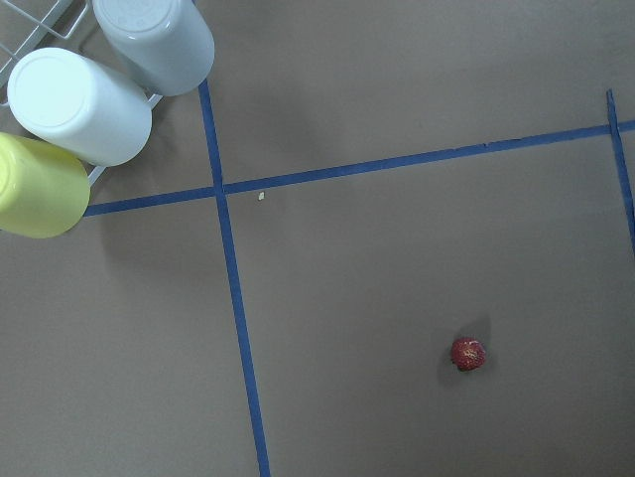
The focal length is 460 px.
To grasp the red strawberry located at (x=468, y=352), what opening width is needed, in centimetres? 2.9
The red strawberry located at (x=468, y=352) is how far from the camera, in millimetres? 417
